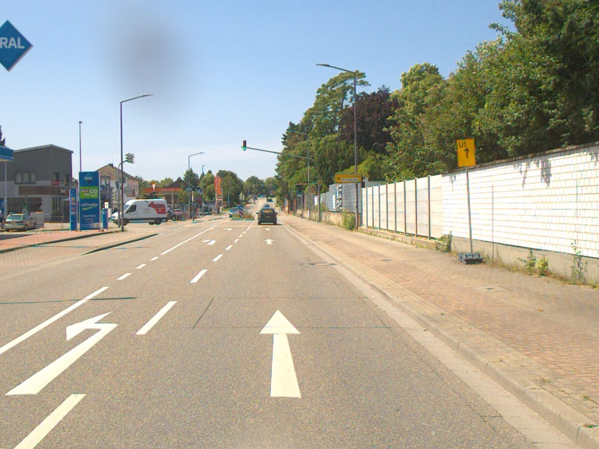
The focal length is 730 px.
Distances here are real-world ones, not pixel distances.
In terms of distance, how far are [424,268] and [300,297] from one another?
16.2ft

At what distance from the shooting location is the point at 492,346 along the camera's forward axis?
25.1 ft

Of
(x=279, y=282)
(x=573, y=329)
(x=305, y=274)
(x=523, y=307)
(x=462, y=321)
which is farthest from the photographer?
(x=305, y=274)

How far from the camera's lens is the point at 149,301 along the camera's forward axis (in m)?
11.9

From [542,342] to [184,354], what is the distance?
371 cm

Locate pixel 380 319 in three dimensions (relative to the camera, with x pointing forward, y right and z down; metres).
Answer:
(9.93, 1.09, 1.22)

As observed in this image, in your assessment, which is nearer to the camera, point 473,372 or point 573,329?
point 473,372

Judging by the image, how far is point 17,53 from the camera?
3054 centimetres

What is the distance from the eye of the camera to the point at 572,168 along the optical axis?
1308cm

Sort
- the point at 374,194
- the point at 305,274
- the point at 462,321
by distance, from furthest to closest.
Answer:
1. the point at 374,194
2. the point at 305,274
3. the point at 462,321

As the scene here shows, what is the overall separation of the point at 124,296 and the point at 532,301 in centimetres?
673

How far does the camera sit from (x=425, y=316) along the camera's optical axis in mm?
9747

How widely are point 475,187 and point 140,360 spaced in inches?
531

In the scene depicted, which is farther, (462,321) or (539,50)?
(539,50)

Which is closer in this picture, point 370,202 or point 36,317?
point 36,317

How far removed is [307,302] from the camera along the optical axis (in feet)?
38.3

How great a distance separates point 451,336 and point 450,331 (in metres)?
0.17

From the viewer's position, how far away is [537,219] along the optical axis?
582 inches

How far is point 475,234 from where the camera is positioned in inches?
751

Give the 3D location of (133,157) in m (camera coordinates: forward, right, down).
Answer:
(71.14, -16.25, -6.25)

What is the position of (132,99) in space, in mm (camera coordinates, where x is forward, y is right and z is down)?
(50096, -11532, -8210)

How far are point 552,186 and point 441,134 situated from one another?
7243 millimetres

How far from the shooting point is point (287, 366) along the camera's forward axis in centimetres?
705
